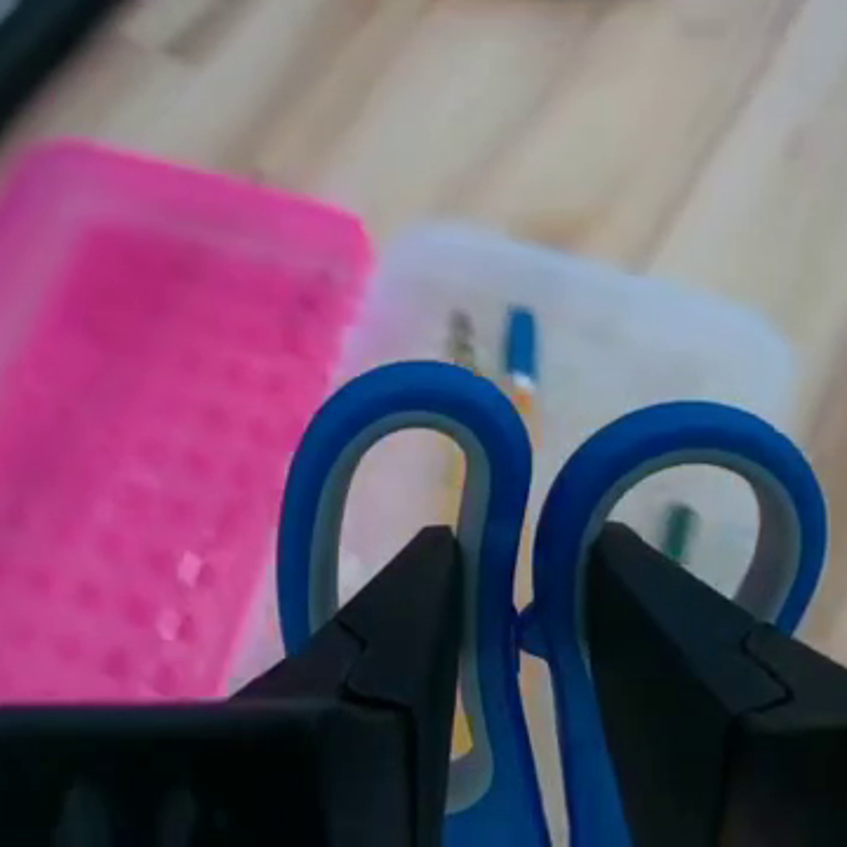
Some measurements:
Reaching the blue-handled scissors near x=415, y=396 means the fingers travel 0.016 m left, 0.026 m up and 0.003 m back.
